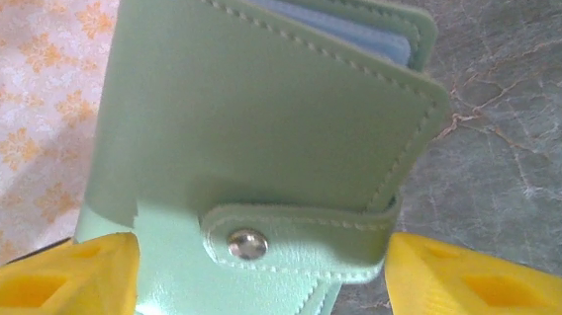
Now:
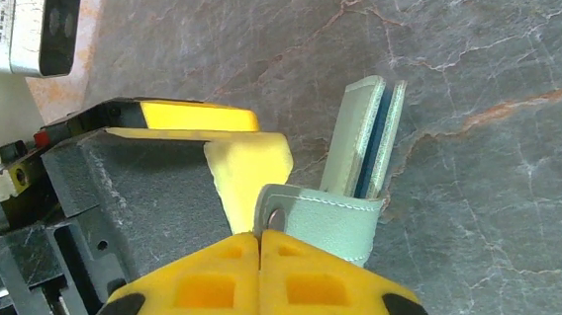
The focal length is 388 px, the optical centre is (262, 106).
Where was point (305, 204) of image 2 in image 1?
moved
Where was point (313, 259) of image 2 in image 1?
on the gripper
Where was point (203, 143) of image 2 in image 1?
moved
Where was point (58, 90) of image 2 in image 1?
hidden
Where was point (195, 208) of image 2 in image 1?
moved
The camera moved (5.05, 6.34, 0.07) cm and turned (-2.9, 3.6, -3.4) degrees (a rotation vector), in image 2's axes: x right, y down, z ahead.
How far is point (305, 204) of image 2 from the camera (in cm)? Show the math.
Same point in image 1: it moved, so can't triangulate
Depth ≈ 11.2 cm
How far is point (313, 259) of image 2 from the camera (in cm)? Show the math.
Same point in image 1: it moves with the camera, so can't triangulate
Depth ≈ 7.6 cm
